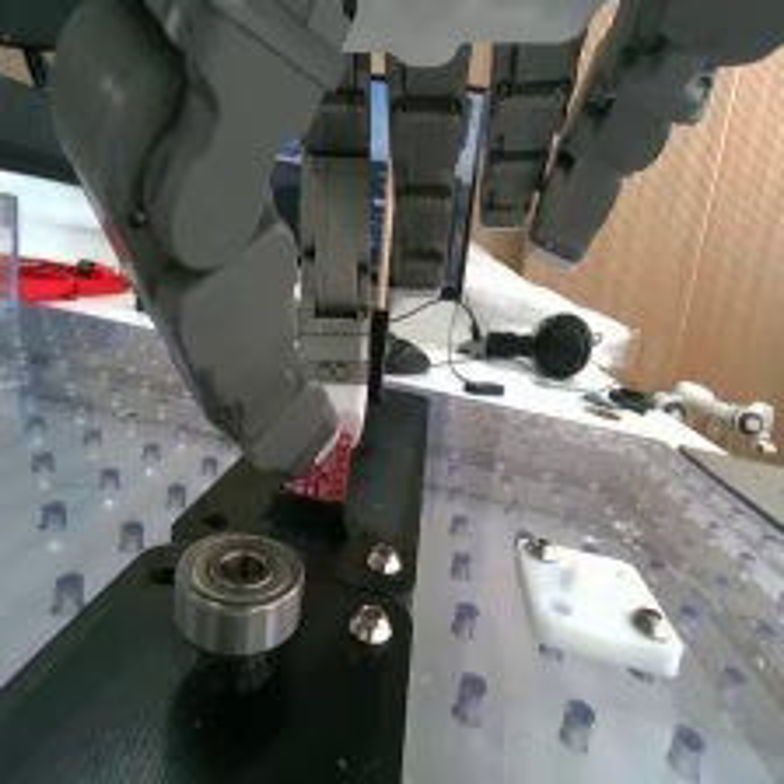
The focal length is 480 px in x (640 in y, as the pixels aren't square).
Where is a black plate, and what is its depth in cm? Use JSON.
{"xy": [131, 673], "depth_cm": 8.8}
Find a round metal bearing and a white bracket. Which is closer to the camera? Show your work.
Round metal bearing: pixel (239, 593), depth ≈ 8.5 cm
White bracket: pixel (600, 607), depth ≈ 13.4 cm
Comparison: 8.5 < 13.4
Closer to the camera: round metal bearing
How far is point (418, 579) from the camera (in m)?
0.145
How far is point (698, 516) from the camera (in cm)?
23.3
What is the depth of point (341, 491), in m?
0.144
